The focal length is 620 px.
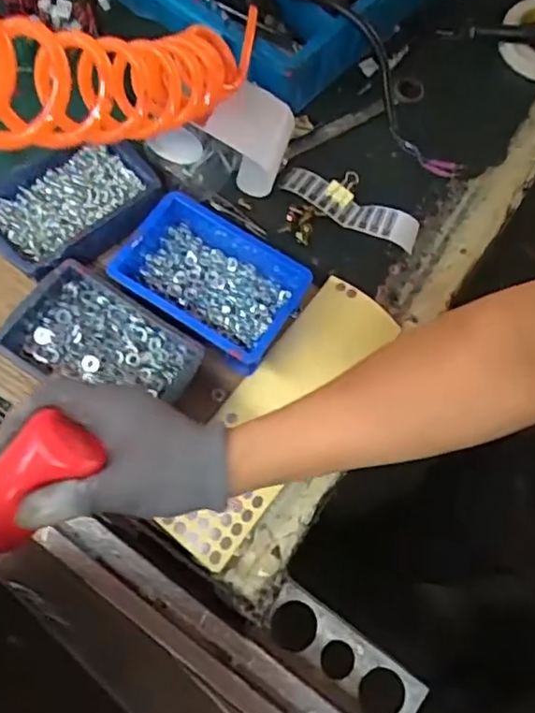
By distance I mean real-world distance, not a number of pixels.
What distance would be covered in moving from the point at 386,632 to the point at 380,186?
0.829 metres

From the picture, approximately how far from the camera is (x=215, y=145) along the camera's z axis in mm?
555

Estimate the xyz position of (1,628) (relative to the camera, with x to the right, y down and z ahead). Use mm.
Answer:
(-181, 185, 445)

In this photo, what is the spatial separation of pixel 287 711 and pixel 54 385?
30.7 cm

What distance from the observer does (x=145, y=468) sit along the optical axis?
0.368 meters

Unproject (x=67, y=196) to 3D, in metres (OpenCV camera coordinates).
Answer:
(-0.177, -0.143, 0.550)

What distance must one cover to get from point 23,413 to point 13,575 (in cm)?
19.5

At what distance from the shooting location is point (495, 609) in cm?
101.3

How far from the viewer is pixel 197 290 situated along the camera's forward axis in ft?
1.817

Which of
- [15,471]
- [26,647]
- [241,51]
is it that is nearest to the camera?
[15,471]

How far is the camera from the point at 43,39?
0.959ft

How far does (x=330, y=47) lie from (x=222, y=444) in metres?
0.451

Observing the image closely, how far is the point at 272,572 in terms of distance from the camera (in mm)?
491

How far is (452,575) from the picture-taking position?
1.014m

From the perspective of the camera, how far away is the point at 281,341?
0.546m

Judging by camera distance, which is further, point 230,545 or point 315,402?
point 230,545

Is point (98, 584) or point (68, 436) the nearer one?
point (68, 436)

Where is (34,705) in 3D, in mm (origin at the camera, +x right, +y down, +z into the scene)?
(-158, 235, 444)

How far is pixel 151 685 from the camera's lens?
0.489 m

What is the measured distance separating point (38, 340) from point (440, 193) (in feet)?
1.348

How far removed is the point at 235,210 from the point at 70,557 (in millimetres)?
334

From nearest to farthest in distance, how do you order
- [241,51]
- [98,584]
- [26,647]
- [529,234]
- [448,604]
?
[26,647]
[98,584]
[241,51]
[448,604]
[529,234]

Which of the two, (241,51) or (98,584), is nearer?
(98,584)
